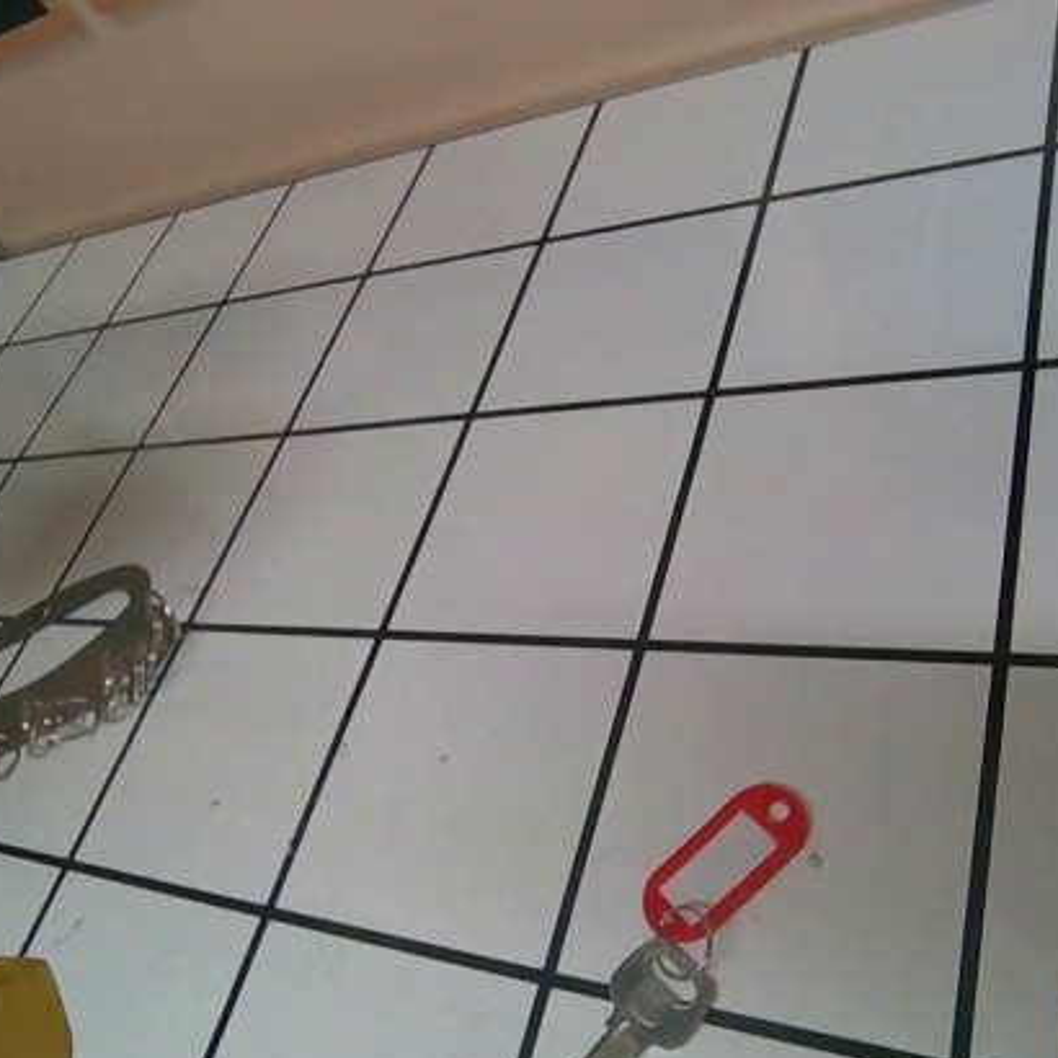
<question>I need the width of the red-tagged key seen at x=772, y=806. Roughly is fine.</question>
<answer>21mm</answer>
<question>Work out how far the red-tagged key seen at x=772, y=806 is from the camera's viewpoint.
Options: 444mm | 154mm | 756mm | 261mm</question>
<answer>261mm</answer>
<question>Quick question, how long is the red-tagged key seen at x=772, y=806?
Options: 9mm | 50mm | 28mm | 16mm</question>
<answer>50mm</answer>
